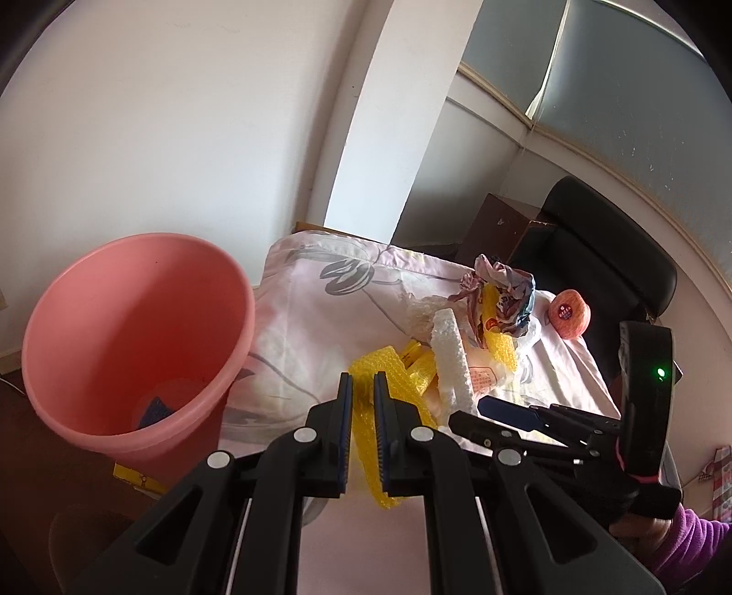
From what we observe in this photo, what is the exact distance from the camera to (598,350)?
77.8 centimetres

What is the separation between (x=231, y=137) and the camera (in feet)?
1.644

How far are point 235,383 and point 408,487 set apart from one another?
154 millimetres

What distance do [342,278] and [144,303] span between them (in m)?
0.239

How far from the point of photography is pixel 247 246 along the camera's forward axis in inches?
29.36

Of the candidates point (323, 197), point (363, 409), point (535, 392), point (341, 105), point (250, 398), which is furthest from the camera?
point (323, 197)

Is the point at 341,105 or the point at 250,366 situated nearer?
the point at 250,366

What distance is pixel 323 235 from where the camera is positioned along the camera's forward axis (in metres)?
0.360

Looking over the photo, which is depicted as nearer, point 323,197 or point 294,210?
point 323,197

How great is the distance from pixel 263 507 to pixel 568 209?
1.455m

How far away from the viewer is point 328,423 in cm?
8.9

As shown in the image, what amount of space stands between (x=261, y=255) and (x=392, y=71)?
62.9 centimetres

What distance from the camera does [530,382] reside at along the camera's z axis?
0.289 meters

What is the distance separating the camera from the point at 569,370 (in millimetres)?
331

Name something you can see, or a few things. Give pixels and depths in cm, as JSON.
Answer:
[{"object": "pink bucket", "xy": [137, 338], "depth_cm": 25.7}]

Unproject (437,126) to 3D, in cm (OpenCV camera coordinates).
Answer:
(29.3, -74.2, 93.3)

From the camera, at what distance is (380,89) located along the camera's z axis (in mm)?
500

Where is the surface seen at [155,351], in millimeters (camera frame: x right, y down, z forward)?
(-261, 51, 280)
